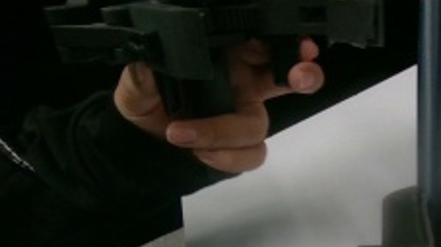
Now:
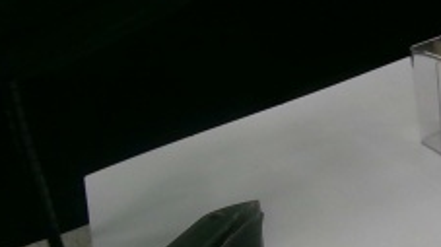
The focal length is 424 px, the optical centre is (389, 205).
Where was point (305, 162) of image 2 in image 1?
[380, 156]
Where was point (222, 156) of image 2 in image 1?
[299, 156]
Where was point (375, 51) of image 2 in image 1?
out of view
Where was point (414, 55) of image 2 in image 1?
out of view
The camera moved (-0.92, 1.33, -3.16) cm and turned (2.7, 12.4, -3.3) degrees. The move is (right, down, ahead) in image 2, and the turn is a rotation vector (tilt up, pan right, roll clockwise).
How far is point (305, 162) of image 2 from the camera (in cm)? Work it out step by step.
Match in image 1: (380, 156)
Lens distortion: small
With the camera's turn undone = (380, 156) rotated by (-2.7, -12.4, 3.3) degrees = (289, 172)
Parallax in x = 289 − 305 = -16 px
Pixels from centre = 289 − 389 = -100 px
Depth = (focal length × move right − pixels from centre × move ahead) ÷ parallax = (424 × (-0.92) − (-100) × (-3.16)) ÷ (-16) = (-390.08 − 316) ÷ (-16) = -706.08 ÷ (-16) = 44.1 cm
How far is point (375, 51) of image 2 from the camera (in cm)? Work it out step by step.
Match in image 1: out of view, so can't triangulate
Depth by eye ≈ 124.9 cm
